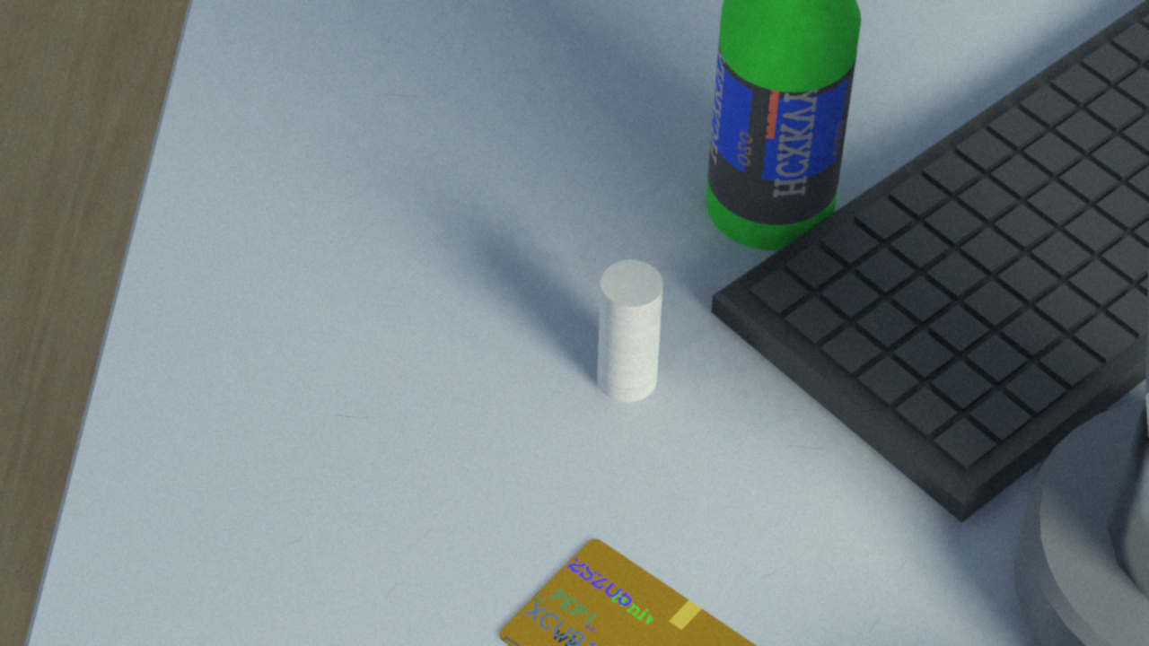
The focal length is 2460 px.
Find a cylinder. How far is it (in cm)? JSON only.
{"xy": [629, 330], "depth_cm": 88.0}
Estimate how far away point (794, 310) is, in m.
0.920
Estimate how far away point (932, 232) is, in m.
0.950
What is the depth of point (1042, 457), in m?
0.893
